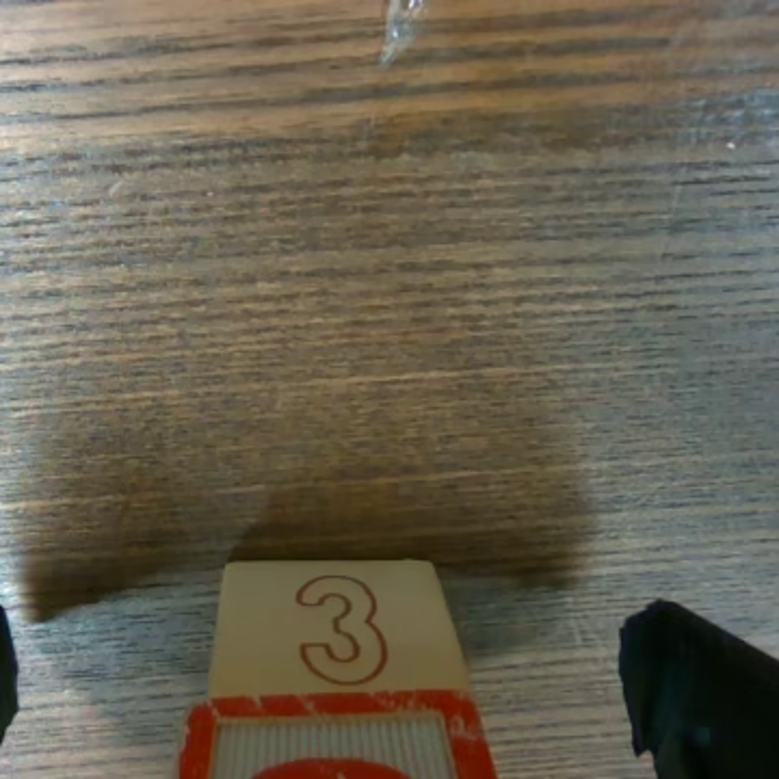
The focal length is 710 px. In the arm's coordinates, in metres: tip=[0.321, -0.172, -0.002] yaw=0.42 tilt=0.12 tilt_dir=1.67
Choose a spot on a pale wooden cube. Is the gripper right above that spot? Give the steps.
Pale wooden cube: at (334, 648)
Spot straight below the gripper: (321, 596)
Offset right in the picture ≈ 0.001 m
Offset up in the picture ≈ 0.007 m (as if seen from straight overhead; perspective puts the point's pixel below the landing spot)
Picture right, in the arm's axes = (cos(yaw), sin(yaw)) = (cos(0.42), sin(0.42)) = (0.913, 0.408)
Picture up, in the arm's axes = (-sin(yaw), cos(yaw)) = (-0.408, 0.913)
Move = offset right * picture right + offset up * picture up = 0.001 * (0.913, 0.408) + 0.007 * (-0.408, 0.913) = (-0.002, 0.007) m
Target = tip + move = (0.321, -0.172) + (-0.002, 0.007) = (0.319, -0.165) m
Length of the move = sqrt((-0.002)^2 + 0.007^2) = 0.007 m
Lined up (within 0.02 m)? 0.007 < 0.02, so yes
